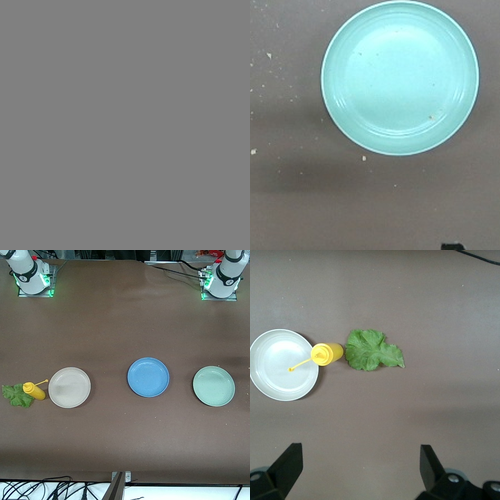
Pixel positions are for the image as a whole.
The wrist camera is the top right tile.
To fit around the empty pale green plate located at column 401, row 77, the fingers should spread 20.0 centimetres.
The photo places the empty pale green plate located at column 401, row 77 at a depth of 56.4 centimetres.
